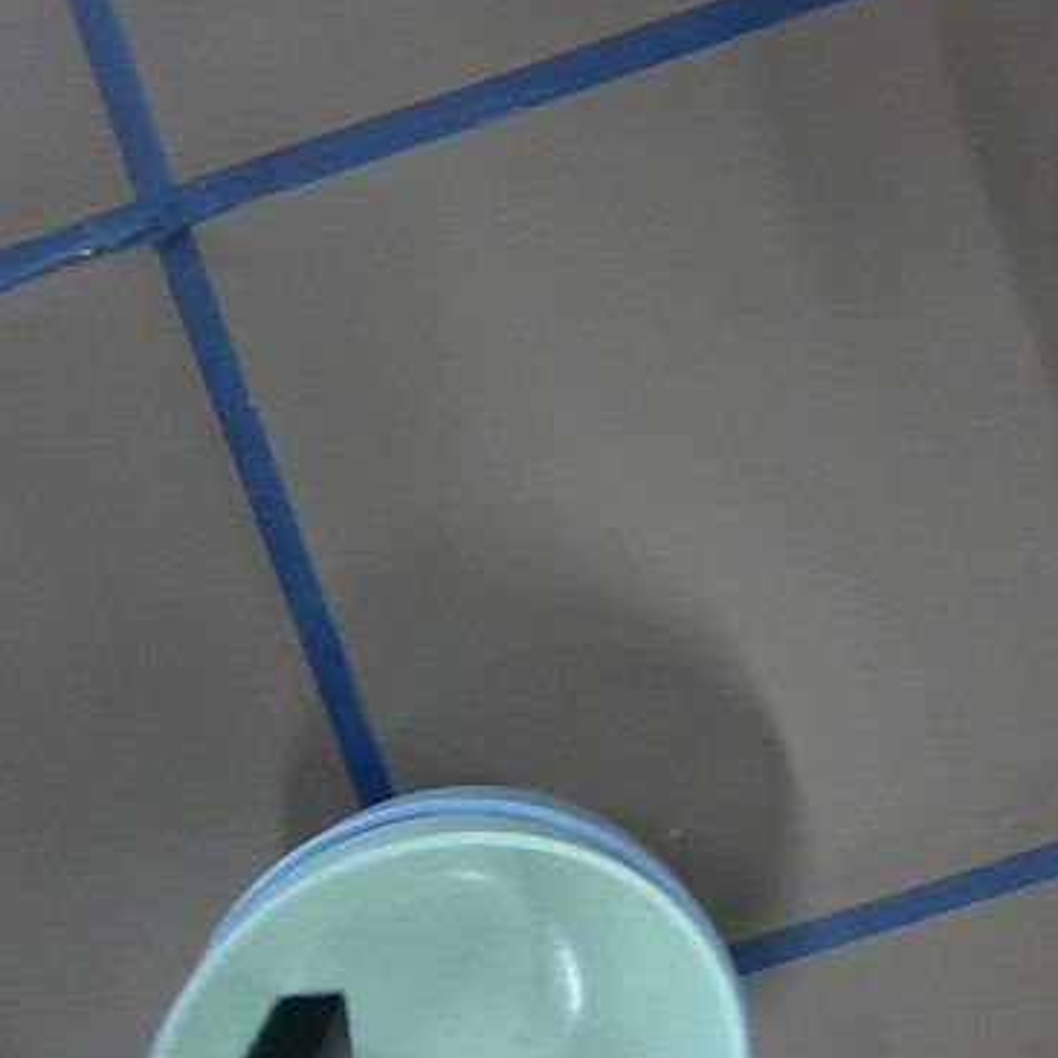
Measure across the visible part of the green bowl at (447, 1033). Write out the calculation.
Actual size ≈ 12.6 cm
Opposite edges: (175, 1005), (743, 1005)
Size in the image = 743 - 175 = 568 px
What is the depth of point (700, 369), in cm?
34.3
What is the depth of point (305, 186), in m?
0.333
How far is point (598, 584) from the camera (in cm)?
35.3
